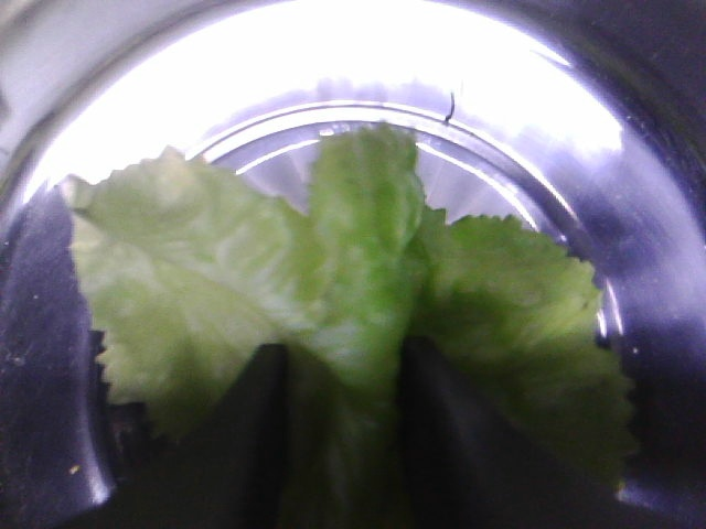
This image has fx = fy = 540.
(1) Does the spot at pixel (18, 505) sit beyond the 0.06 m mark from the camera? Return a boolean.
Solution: true
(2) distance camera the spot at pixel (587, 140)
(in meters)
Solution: 0.131
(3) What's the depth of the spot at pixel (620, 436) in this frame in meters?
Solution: 0.117
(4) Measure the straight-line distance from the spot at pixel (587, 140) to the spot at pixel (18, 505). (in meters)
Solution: 0.157
